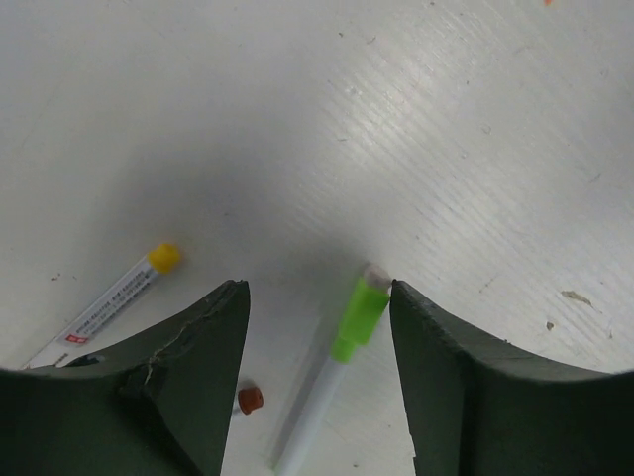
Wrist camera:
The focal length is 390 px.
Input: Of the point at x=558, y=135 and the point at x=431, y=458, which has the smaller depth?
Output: Closer: the point at x=431, y=458
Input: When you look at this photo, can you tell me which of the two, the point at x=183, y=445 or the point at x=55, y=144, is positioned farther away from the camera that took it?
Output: Looks like the point at x=55, y=144.
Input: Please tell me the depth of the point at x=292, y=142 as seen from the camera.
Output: Estimated at 144 millimeters.
